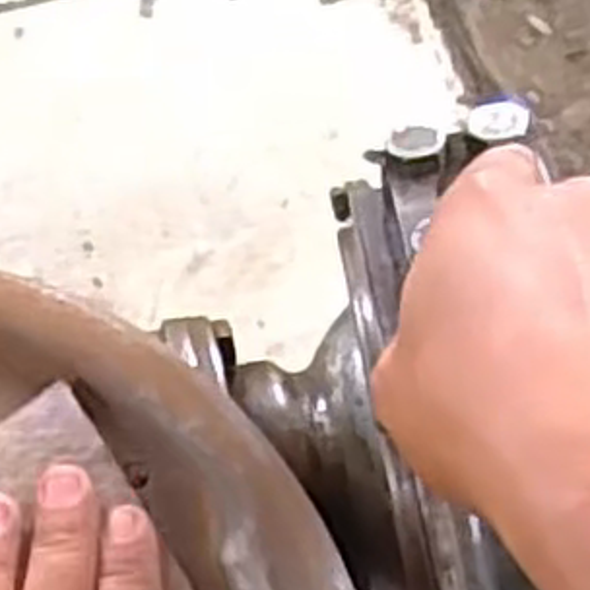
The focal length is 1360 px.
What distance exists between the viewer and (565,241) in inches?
11.87

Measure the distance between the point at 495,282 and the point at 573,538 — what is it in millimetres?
62

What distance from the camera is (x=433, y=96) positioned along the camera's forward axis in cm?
89.8

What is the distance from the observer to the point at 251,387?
45.1cm

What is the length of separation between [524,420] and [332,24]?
690 mm

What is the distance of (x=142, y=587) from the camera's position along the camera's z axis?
1.232 feet

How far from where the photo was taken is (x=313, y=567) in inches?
15.09

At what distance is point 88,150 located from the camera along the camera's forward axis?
2.886ft

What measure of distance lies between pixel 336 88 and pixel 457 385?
0.645m

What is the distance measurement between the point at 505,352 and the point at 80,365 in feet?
0.534

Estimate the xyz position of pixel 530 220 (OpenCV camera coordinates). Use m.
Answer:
(0.053, -0.017, 0.308)

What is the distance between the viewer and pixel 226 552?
38.7 centimetres

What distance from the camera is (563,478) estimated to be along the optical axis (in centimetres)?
25.8

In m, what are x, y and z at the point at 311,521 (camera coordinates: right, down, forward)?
(0.005, 0.065, 0.391)

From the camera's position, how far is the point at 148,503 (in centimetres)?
39.8

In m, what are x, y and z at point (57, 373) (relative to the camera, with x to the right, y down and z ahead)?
(-0.071, 0.024, 0.404)
